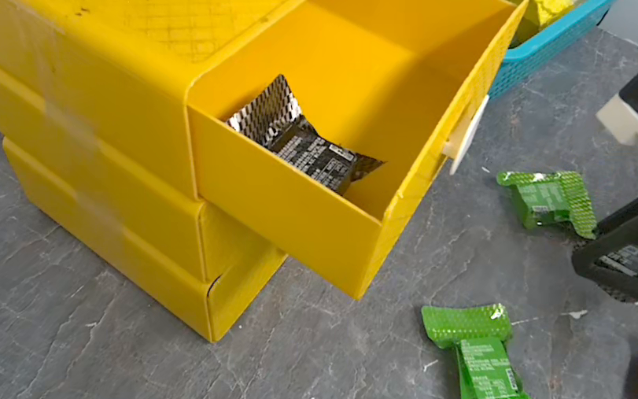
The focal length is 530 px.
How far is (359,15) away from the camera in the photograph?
367 mm

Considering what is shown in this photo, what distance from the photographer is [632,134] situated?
33.7cm

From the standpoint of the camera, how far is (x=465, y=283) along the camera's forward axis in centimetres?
44.1

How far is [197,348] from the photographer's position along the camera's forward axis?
38.5 centimetres

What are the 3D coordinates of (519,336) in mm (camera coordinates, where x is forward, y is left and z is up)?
(417, -156, -98)

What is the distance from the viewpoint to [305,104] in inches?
12.70

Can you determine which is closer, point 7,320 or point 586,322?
point 7,320

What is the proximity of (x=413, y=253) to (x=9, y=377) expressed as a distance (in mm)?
311

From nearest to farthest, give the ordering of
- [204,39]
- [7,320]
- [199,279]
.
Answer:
[204,39]
[199,279]
[7,320]

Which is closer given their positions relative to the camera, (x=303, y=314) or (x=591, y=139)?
(x=303, y=314)

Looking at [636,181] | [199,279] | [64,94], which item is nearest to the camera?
[64,94]

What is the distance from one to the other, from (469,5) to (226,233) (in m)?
0.196

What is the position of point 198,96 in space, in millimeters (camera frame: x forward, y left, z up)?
(241, 56, 45)

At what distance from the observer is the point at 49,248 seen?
0.422m

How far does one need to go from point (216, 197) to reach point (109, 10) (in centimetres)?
9.8

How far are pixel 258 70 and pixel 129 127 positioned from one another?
76 millimetres

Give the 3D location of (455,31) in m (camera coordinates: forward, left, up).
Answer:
(0.333, -0.088, 0.102)

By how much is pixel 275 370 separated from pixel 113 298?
0.436 ft

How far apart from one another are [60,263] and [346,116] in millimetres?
257

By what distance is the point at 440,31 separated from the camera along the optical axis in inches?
13.38

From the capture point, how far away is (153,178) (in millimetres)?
272

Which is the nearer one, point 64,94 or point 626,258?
point 64,94

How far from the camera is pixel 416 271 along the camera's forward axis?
0.443m
